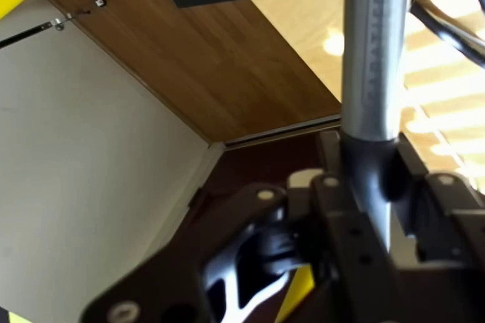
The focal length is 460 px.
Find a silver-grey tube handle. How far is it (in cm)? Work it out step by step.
Pixel: (379, 22)
Edge pixels: (344, 9), (408, 11)
Apparent span = sqrt((408 - 344)**2 + (11 - 9)**2) = 64 px
Actual span ~ 1.9 cm
Distance = focal length * actual span / apparent span = 460 * 1.9 / 64 = 13.7 cm
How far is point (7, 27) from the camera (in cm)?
161.3
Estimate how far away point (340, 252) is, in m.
0.09
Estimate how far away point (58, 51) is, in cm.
174.3
